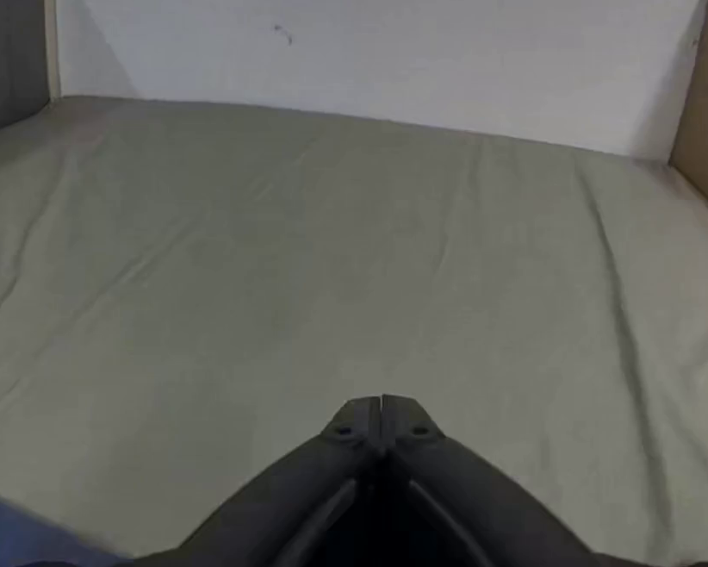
Tell me the distance from the viewpoint to pixel 137,210. (Unit: centimetres) Tell me briefly.
=> 57.0 centimetres.
Which is nearest the camera out of pixel 350,44 and pixel 108,201? Tell me briefly.
=> Pixel 108,201 is the nearer one.
Is distance camera to pixel 685,562 smaller than 50 centimetres? (Y/N)
=> Y
whether pixel 493,173 is farther from the viewer than pixel 514,80
(Y/N)
=> N
